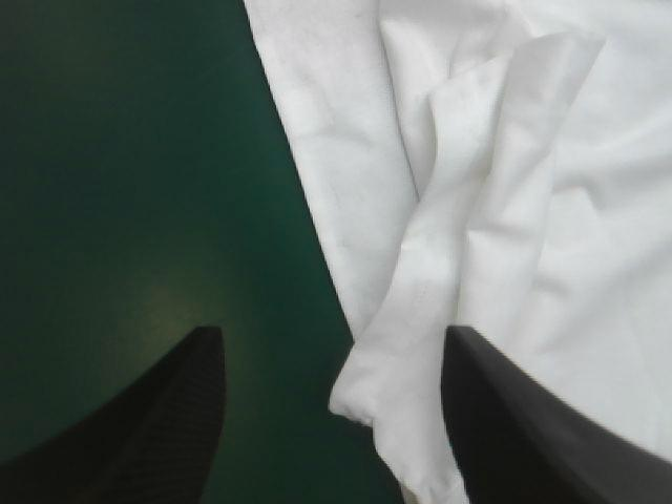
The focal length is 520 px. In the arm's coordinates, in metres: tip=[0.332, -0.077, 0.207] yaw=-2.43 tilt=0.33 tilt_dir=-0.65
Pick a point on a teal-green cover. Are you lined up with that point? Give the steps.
Teal-green cover: at (127, 156)
Spot straight below the gripper: (354, 282)
Gap right in the picture ≈ -0.107 m
Gap up in the picture ≈ 0.062 m
Picture right, in the arm's axes = (cos(yaw), sin(yaw)) = (cos(-2.43), sin(-2.43)) = (-0.757, -0.653)
Picture up, in the arm's axes = (-sin(yaw), cos(yaw)) = (0.653, -0.757)
Move = gap right * picture right + gap up * picture up = -0.107 * (-0.757, -0.653) + 0.062 * (0.653, -0.757) = (0.121, 0.023) m
New position = tip + move = (0.332, -0.077) + (0.121, 0.023) = (0.453, -0.054) m
Distance to move = sqrt(0.121^2 + 0.023^2) = 0.123 m
Lined up (within 0.02 m)? 0.123 >= 0.02, so no
